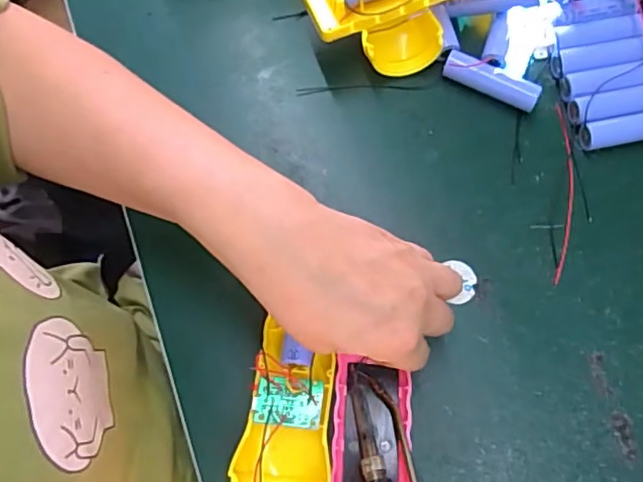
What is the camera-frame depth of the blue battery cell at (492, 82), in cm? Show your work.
Edge pixels: (444, 60), (539, 101)
True span parallel to the image plane ≈ 6.9 cm
Apparent span = √((539 - 444)² + (101 - 60)²) = 103 px
Focal length ≈ 570 px
Depth = focal length × true span / apparent span = 570 × 6.9 / 103 = 38.2 cm
